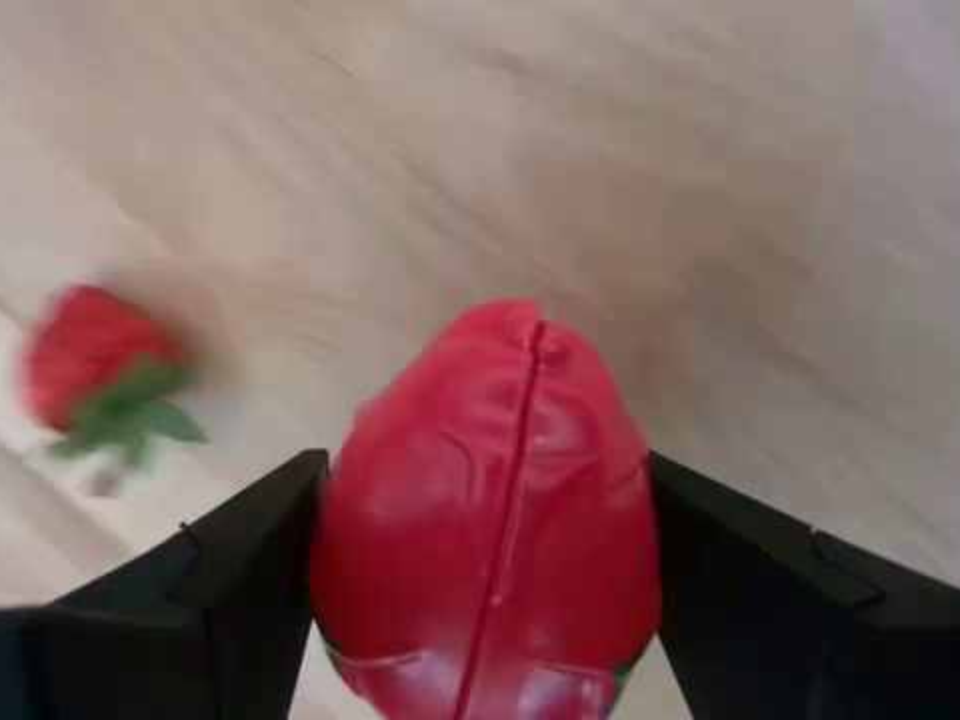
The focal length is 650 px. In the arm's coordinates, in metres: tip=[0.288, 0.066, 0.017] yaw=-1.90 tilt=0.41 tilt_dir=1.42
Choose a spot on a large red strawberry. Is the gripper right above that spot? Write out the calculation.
Large red strawberry: at (487, 509)
Going straight down, the gripper lands at: (471, 473)
Offset right in the image: about 0.011 m
Offset up in the image: about 0.020 m, ignoring height (the point only appears below the landing spot because of the viewpoint)
Image right, in the arm's axes = (cos(yaw), sin(yaw)) = (cos(-1.90), sin(-1.90)) = (-0.323, -0.946)
Image up, in the arm's axes = (-sin(yaw), cos(yaw)) = (0.946, -0.323)
Move = offset right * image right + offset up * image up = 0.011 * (-0.323, -0.946) + 0.020 * (0.946, -0.323) = (0.015, -0.017) m
Goal = tip + move = (0.288, 0.066) + (0.015, -0.017) = (0.303, 0.049) m
Length of the move = sqrt(0.015^2 + (-0.017)^2) = 0.023 m
Lined up (within 0.02 m)? 0.023 >= 0.02, so no
